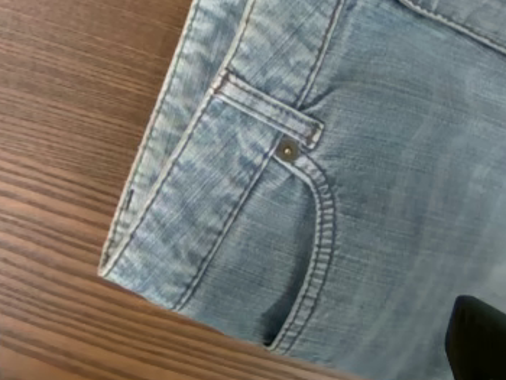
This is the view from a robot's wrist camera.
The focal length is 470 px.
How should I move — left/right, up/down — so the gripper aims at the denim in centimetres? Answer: 11.0 to the right, 1.4 up
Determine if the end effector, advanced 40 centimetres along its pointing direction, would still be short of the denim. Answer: No
